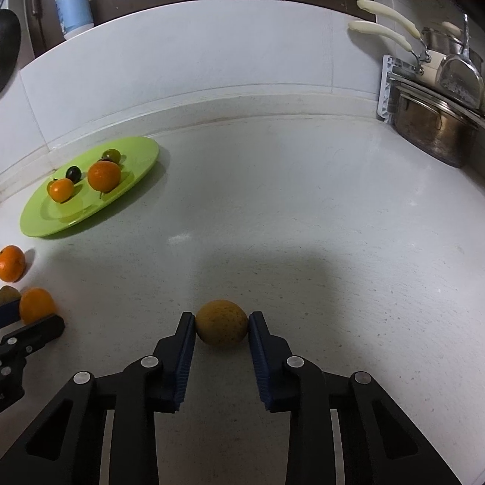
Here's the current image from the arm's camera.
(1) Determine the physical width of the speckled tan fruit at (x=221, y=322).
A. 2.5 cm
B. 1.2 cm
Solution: A
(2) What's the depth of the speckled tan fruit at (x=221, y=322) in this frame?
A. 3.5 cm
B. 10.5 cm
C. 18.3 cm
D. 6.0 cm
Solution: B
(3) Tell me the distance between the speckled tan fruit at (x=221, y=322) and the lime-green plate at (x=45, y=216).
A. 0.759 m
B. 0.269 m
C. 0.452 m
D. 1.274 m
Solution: B
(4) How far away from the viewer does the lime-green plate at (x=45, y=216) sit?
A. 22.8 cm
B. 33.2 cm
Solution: A
